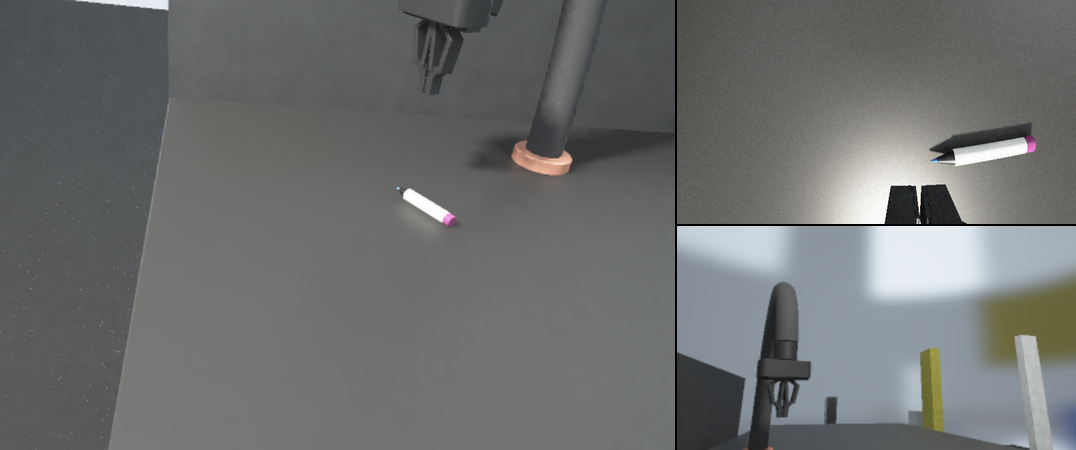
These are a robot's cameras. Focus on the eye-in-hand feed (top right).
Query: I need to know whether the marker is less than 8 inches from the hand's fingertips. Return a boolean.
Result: True
